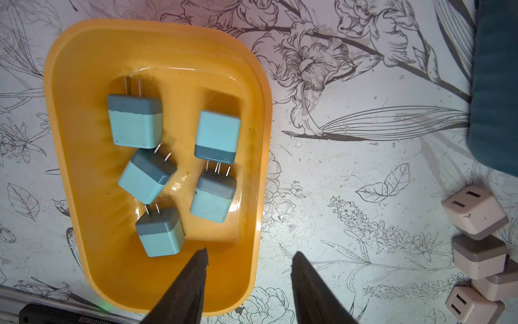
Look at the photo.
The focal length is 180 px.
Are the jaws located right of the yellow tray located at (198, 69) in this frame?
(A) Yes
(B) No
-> (A) Yes
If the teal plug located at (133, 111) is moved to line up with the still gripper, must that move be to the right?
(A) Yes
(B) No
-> (A) Yes
